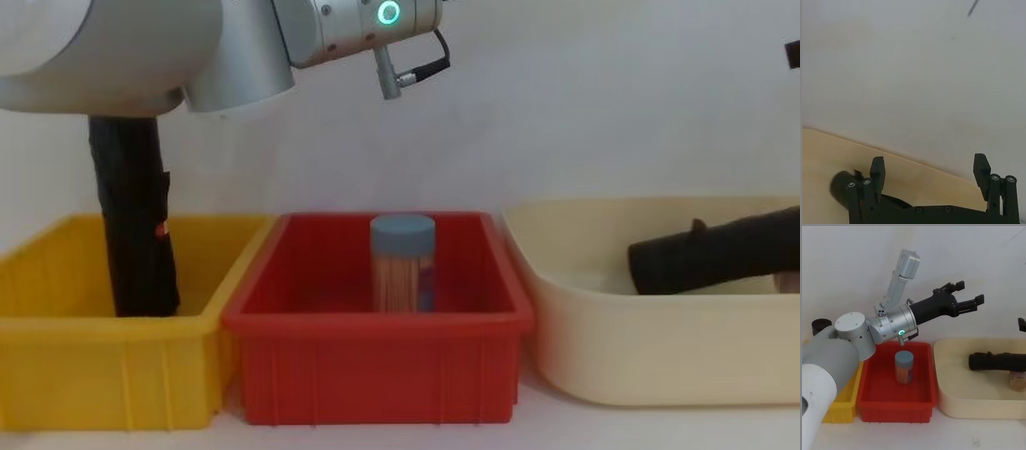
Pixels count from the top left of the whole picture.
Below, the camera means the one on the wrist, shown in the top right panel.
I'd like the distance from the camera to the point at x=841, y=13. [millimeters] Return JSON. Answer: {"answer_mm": 233}
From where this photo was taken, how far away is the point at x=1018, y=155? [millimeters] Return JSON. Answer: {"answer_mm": 279}
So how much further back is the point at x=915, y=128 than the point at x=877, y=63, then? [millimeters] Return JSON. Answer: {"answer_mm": 46}
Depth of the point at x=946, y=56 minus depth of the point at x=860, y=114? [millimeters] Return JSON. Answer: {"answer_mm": -89}
